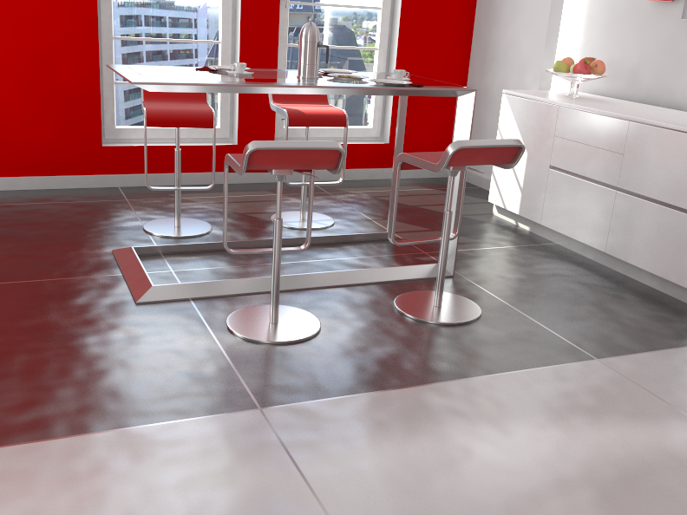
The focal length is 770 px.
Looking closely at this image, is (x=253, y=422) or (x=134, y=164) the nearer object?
(x=253, y=422)

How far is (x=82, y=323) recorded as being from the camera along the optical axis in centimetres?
326

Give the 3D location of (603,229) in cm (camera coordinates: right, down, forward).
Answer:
(150, -16, 450)

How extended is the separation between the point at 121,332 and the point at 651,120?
9.60ft

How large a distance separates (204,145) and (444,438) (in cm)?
377

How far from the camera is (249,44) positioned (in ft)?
18.6

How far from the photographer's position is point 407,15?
6.11 metres

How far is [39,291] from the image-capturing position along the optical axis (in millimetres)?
3574

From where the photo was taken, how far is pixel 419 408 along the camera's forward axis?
109 inches

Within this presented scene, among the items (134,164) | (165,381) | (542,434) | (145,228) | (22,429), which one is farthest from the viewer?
(134,164)

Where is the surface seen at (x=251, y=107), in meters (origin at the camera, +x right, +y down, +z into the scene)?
(-0.69, -1.14, 5.83)

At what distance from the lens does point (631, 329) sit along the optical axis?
3.65 metres

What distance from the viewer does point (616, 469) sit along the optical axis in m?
2.48

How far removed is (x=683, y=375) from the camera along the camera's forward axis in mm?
3195

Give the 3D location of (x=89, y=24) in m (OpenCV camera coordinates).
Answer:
(-1.72, -1.58, 5.20)

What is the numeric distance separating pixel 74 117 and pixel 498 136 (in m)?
2.96

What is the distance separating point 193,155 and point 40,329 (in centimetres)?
280

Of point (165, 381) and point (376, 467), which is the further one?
point (165, 381)

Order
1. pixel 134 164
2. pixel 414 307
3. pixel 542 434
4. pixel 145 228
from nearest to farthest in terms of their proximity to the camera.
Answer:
pixel 542 434 → pixel 414 307 → pixel 145 228 → pixel 134 164

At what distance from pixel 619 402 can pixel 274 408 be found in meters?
1.31

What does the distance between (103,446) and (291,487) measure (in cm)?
62

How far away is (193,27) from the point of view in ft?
18.4

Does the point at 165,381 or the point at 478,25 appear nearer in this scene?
the point at 165,381
